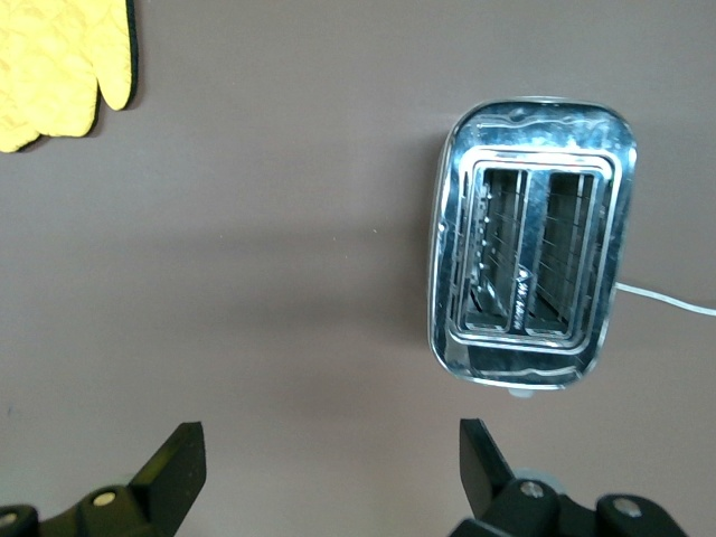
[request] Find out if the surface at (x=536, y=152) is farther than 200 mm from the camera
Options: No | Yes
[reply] Yes
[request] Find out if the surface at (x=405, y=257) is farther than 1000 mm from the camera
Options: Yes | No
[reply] No
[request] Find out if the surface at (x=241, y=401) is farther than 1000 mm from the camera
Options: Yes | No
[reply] No
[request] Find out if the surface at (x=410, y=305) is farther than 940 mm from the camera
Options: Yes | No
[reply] No
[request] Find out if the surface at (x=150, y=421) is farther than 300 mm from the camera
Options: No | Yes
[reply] Yes
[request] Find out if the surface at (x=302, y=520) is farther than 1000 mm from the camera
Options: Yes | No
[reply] No
